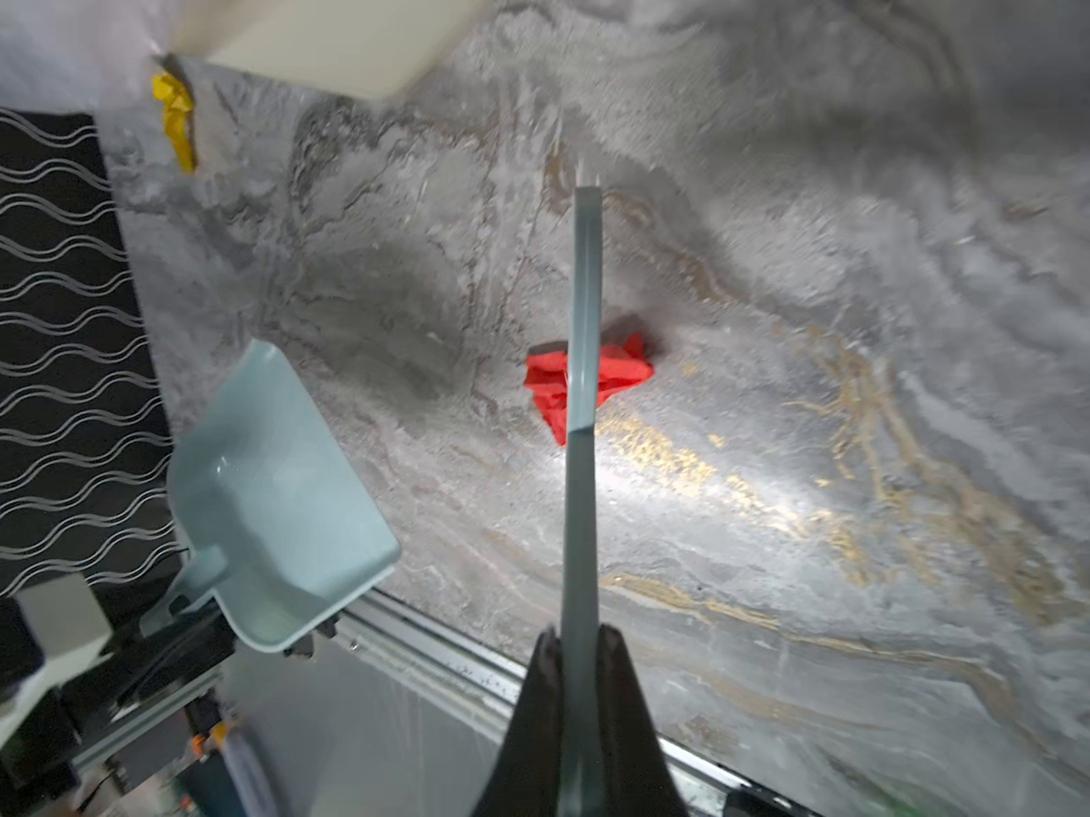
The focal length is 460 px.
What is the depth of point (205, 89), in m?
0.406
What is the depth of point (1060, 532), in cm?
18.4
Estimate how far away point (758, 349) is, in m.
0.226
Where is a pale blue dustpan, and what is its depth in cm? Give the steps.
Position in the image: (284, 532)
Opposite edges: (181, 440), (301, 636)
Apparent size = √((301 − 181)² + (636 − 440)²) = 230 px
True size ≈ 12.3 cm
Depth = focal length × true size ÷ apparent size = 460 × 12.3 ÷ 230 = 24.6 cm
